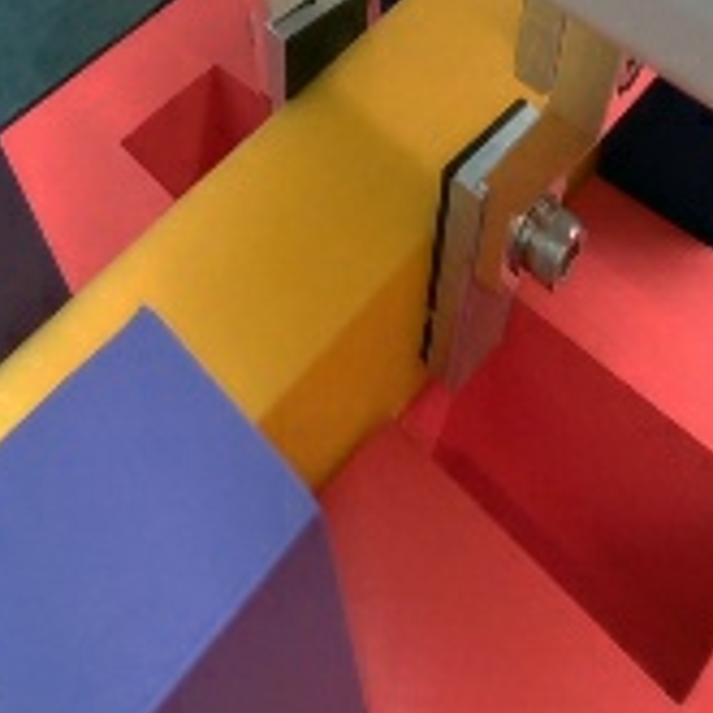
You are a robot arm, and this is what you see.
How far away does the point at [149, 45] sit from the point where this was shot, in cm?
20.5

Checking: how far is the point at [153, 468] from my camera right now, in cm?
6.4

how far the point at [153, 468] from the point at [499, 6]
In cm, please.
11.4

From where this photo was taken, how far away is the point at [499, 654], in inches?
4.2

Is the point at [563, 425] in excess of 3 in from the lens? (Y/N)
Y

